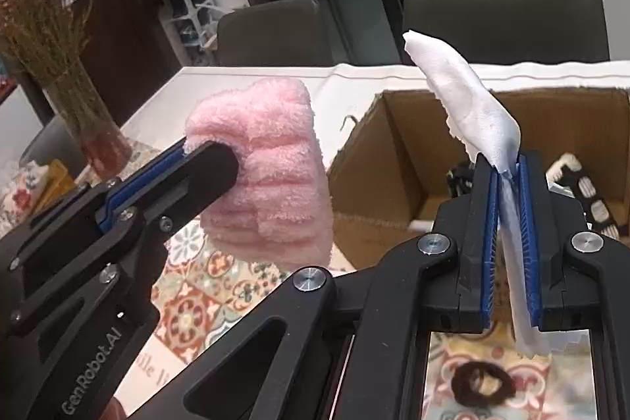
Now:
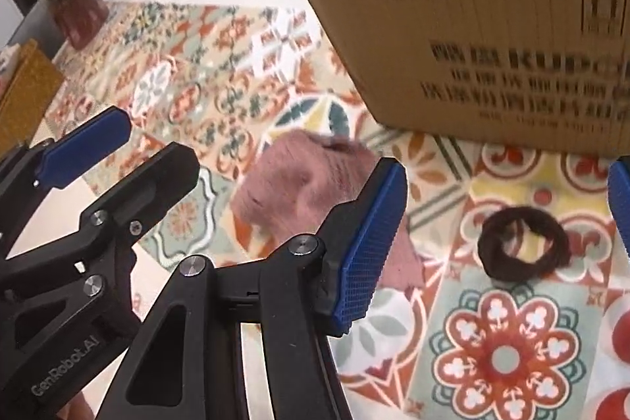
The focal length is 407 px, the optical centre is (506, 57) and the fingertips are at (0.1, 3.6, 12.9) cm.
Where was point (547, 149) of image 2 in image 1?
[501, 320]
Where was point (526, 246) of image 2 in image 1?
[485, 384]
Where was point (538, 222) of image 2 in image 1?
[493, 370]
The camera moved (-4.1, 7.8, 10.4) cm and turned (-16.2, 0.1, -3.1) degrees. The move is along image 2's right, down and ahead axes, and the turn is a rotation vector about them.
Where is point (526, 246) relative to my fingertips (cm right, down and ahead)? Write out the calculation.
In image 1: (485, 384)
Lens distortion: too large to triangulate
Depth: about 21.4 cm
Right of the camera: about 1.1 cm
Down from the camera: about 10.8 cm
From the fingertips = (right, down, depth) - fingertips = (1.1, 10.8, 21.4) - (0.1, 3.6, 12.9) = (1.0, 7.2, 8.5) cm
Is that point where the fingertips would close? no
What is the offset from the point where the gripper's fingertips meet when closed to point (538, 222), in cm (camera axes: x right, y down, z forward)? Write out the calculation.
In image 1: (493, 370)
Lens distortion: too large to triangulate
Depth: about 21.2 cm
Right of the camera: about 1.8 cm
Down from the camera: about 9.1 cm
From the fingertips = (right, down, depth) - fingertips = (1.8, 9.1, 21.2) - (0.1, 3.6, 12.9) = (1.7, 5.5, 8.3) cm
Is that point where the fingertips would close? no
